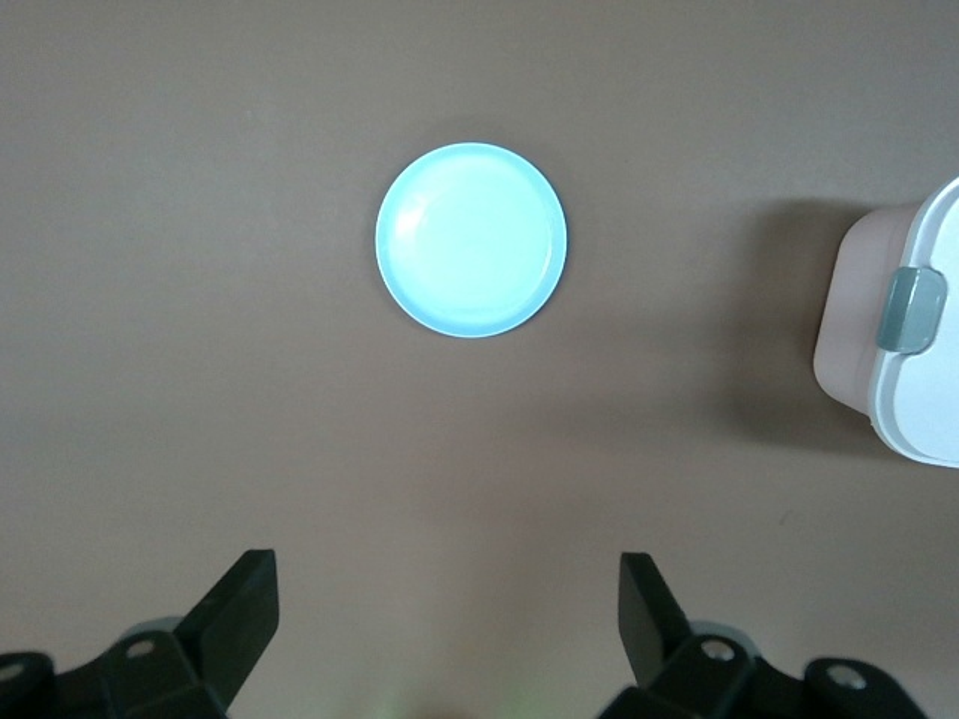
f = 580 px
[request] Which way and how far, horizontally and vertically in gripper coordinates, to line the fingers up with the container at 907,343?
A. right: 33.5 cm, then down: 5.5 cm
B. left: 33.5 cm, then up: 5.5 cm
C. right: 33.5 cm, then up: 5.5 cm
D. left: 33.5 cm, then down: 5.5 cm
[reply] C
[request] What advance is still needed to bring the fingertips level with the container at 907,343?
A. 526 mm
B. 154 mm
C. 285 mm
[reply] C
